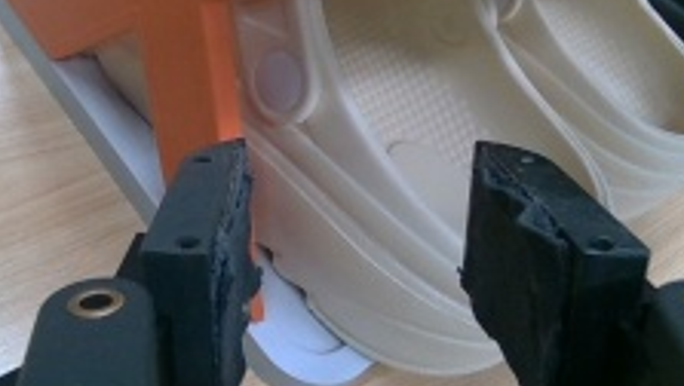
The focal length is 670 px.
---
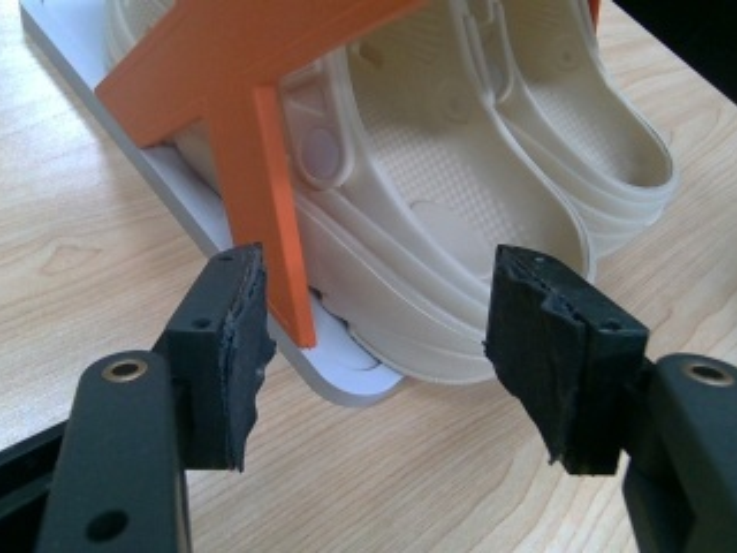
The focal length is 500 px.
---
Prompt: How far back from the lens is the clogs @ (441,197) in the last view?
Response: approx. 8.1 inches

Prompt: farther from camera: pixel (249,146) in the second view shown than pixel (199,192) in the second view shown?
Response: no

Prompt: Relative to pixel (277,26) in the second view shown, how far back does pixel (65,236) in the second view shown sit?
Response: approx. 2.4 inches

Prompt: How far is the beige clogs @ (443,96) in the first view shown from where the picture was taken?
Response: approx. 8.8 inches

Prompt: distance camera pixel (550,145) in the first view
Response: approx. 8.3 inches

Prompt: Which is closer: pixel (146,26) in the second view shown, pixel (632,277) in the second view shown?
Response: pixel (146,26) in the second view shown

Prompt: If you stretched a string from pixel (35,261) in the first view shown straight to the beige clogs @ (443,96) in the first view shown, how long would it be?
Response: approx. 5.4 inches

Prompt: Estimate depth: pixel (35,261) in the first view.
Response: approx. 7.3 inches

